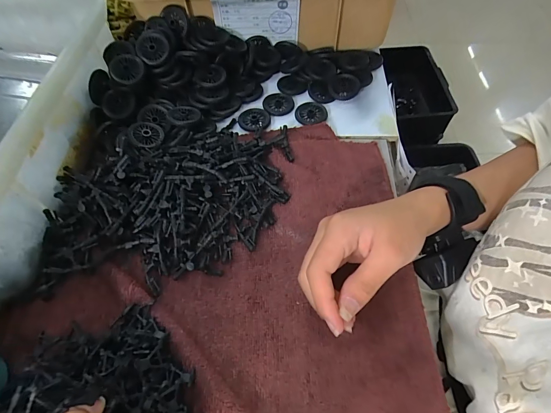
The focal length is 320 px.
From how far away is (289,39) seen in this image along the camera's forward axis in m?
0.429

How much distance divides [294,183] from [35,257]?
246 mm

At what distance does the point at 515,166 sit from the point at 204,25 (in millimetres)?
386

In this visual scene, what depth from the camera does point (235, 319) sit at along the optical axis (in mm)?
264

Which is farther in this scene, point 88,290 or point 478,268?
point 88,290

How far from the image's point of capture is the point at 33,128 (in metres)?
0.280

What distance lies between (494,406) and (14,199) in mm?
375

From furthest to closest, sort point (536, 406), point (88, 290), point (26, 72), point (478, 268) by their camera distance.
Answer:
point (26, 72), point (88, 290), point (478, 268), point (536, 406)

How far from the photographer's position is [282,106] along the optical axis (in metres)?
0.399

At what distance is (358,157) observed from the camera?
1.148ft

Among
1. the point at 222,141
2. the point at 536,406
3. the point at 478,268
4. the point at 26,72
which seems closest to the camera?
the point at 536,406

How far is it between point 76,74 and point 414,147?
951 millimetres

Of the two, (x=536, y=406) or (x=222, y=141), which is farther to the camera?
(x=222, y=141)

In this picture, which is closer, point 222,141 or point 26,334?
point 26,334

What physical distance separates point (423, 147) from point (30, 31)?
99.7cm

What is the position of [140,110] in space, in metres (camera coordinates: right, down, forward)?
(-0.153, -0.109, 0.367)

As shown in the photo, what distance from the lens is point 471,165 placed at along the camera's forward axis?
1.048 metres

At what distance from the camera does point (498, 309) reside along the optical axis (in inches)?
9.32

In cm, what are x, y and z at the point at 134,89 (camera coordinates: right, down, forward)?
(-16.4, -13.6, 37.6)

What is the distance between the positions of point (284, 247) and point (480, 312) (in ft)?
0.538

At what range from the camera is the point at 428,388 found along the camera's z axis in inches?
9.21

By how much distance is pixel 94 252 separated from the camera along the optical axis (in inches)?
11.41

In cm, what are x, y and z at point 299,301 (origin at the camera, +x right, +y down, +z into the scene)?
(2.0, 8.0, 27.2)
